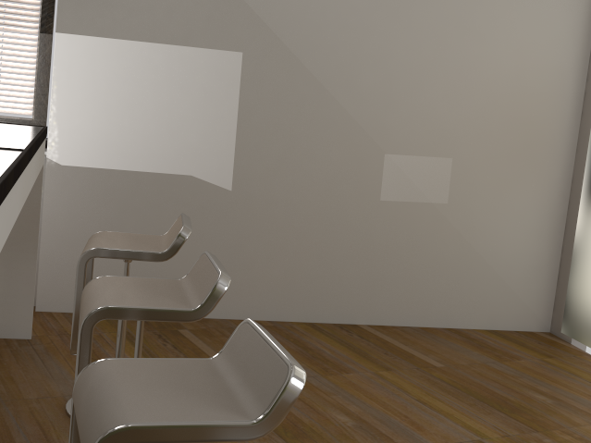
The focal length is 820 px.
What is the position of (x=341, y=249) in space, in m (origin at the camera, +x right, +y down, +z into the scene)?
(0.29, 0.18, 5.26)

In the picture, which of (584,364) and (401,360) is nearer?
(401,360)

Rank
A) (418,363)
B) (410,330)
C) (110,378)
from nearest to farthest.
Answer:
(110,378) < (418,363) < (410,330)

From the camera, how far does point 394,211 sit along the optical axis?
531 cm

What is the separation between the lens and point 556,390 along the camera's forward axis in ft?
14.7

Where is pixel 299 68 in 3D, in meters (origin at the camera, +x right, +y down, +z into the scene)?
(0.02, -0.93, 4.99)

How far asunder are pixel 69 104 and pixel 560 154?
3.20m

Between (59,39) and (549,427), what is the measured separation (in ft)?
10.9

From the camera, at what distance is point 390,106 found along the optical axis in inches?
204

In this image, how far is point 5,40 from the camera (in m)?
4.83

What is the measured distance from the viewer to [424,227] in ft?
17.6

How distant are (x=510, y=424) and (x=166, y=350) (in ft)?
5.85

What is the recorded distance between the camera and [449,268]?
547cm

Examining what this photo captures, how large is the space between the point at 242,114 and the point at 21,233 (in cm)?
151

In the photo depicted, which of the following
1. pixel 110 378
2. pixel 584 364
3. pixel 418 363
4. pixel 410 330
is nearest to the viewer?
pixel 110 378

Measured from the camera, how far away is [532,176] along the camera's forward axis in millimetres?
5507

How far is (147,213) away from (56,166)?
1.96 feet

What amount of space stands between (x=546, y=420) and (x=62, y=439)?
227cm

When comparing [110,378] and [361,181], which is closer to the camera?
[110,378]

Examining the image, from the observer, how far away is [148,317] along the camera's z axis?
244 centimetres

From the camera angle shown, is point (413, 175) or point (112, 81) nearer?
point (112, 81)

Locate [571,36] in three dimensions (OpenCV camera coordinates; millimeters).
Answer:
(1804, -1213, 5407)

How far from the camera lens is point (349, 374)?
4.37m
